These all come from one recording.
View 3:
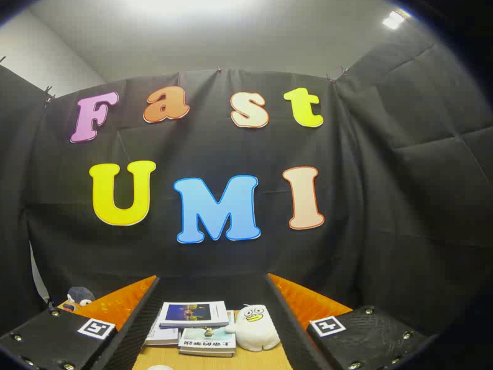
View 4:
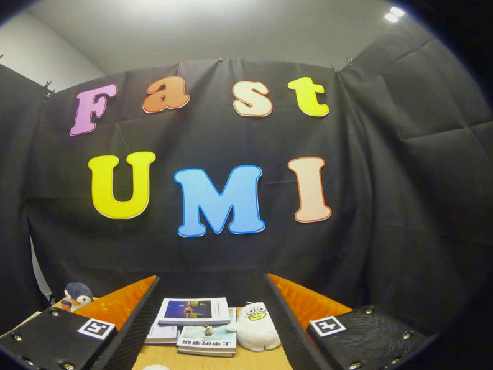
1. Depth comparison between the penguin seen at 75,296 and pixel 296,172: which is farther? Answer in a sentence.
In this photo, of the penguin seen at 75,296 and pixel 296,172, the more distant one is pixel 296,172.
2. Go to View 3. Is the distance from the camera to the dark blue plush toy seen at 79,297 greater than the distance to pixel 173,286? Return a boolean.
False
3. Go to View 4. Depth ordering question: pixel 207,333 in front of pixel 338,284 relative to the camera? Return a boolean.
True
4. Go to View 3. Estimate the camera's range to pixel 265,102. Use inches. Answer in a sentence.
By my estimate, pixel 265,102 is 39.6 inches from the camera.
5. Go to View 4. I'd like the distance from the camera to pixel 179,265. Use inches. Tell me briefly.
Pixel 179,265 has a depth from the camera of 30.3 inches.
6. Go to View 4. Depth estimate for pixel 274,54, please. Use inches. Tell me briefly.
Pixel 274,54 is at a depth of 75.5 inches.
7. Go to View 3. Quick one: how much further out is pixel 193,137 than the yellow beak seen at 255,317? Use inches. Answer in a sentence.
With the yellow beak seen at 255,317 set to zero depth, pixel 193,137 sits at 16.8 inches.
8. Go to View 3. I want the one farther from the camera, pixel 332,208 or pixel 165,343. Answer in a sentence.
Measured from the camera, the farther of pixel 332,208 and pixel 165,343 is pixel 332,208.
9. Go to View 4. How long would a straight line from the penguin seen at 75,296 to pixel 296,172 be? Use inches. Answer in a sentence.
As the crow flies, the penguin seen at 75,296 to pixel 296,172 is 39.9 inches.
